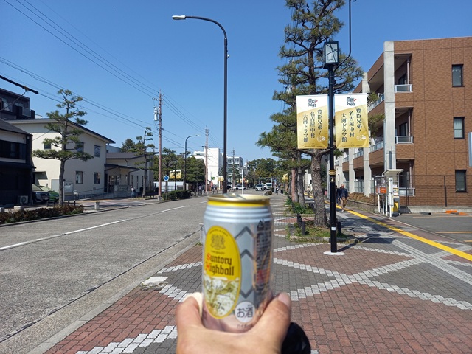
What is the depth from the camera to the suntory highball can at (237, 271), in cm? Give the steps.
Edges: (239, 194), (235, 332)
True size across the line of sight ≈ 13.1 cm
Size in the image = √((239 - 235)² + (332 - 194)²) = 138 px
Focal length ≈ 340 px
Depth = focal length × true size / size in the image = 340 × 13.1 / 138 = 32.3 cm
